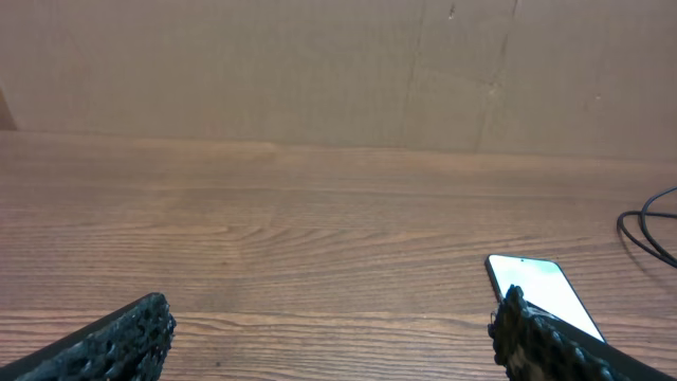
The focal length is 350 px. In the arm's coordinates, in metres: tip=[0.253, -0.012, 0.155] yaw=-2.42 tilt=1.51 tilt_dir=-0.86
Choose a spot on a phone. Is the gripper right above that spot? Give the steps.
Phone: pixel (534, 274)
Where the gripper would land: below the image
Gap right in the image: about 0.214 m
Gap up in the image: about 0.194 m
Image right, in the arm's axes = (cos(yaw), sin(yaw)) = (cos(-2.42), sin(-2.42)) = (-0.751, -0.661)
Image up, in the arm's axes = (-sin(yaw), cos(yaw)) = (0.661, -0.751)
Move = gap right * image right + gap up * image up = 0.214 * (-0.751, -0.661) + 0.194 * (0.661, -0.751) = (-0.032, -0.287) m
Target = tip + move = (0.253, -0.012) + (-0.032, -0.287) = (0.221, -0.299) m
Distance to move = sqrt((-0.032)^2 + (-0.287)^2) = 0.289 m
Lined up (within 0.02 m)? 0.289 >= 0.02, so no
